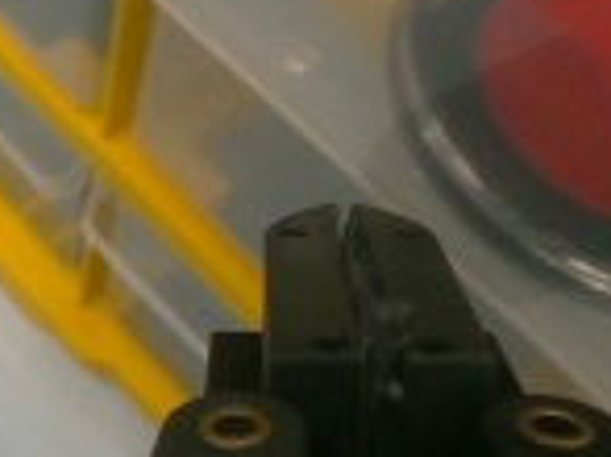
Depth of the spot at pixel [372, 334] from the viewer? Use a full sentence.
From the lens, the spot at pixel [372, 334] is about 87mm away.
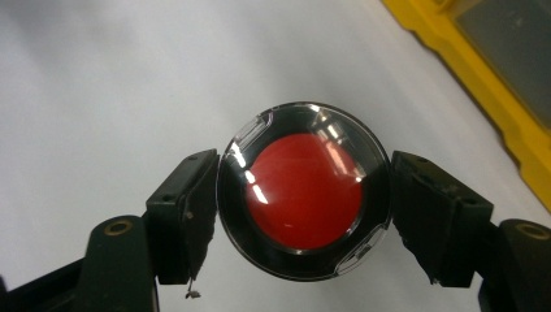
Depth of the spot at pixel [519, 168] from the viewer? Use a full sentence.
From the lens, the spot at pixel [519, 168] is about 210mm away.
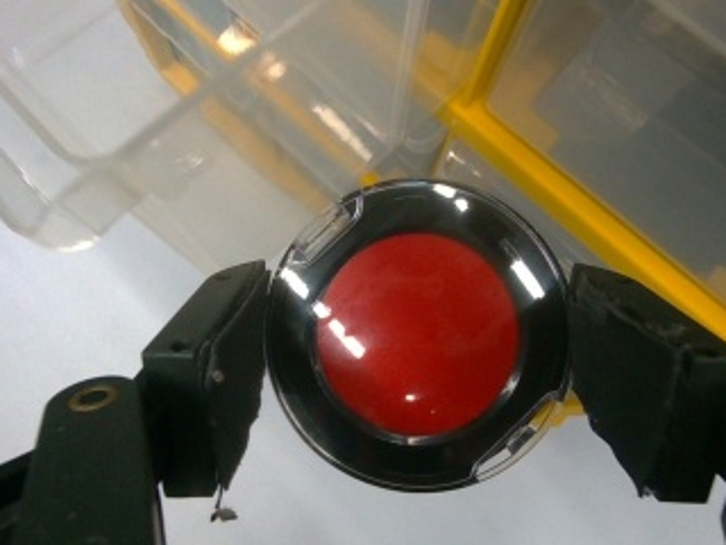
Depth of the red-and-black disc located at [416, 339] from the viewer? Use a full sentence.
From the lens, the red-and-black disc located at [416, 339] is about 87mm away.
